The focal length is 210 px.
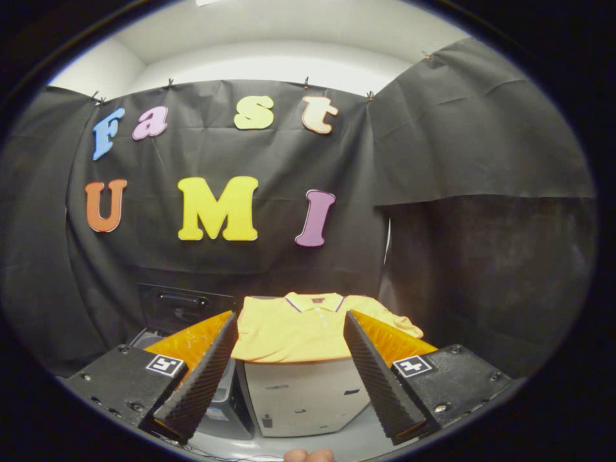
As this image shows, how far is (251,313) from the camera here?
49.3 cm

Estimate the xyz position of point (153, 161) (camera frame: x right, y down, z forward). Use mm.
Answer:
(-730, -389, 726)

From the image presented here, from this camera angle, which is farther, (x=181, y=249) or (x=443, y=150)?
(x=181, y=249)

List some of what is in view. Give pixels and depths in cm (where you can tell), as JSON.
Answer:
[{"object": "yellow polo shirt", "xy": [296, 328], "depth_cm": 41.8}, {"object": "white box", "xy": [302, 397]}]

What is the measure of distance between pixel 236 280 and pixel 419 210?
0.868 meters

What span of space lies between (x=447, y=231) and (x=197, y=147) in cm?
111.2

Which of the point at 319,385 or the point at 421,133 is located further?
the point at 421,133

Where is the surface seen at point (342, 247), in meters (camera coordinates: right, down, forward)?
(0.162, 0.088, 0.964)

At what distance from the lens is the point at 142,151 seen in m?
0.699

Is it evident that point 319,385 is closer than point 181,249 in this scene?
Yes

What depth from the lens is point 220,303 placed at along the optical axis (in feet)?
1.852

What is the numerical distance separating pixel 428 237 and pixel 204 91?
1.356m

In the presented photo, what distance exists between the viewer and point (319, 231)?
95.1cm

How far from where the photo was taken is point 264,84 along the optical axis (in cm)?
84.3

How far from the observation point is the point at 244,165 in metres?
0.849

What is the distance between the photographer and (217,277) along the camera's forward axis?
85.1cm

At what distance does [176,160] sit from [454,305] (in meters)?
1.329

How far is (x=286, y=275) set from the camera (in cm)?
93.5
